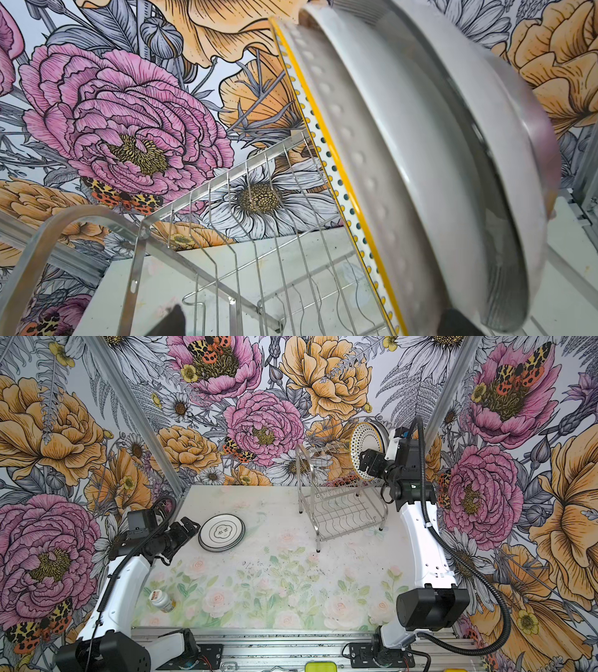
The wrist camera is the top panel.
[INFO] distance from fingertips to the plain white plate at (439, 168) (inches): 2.5
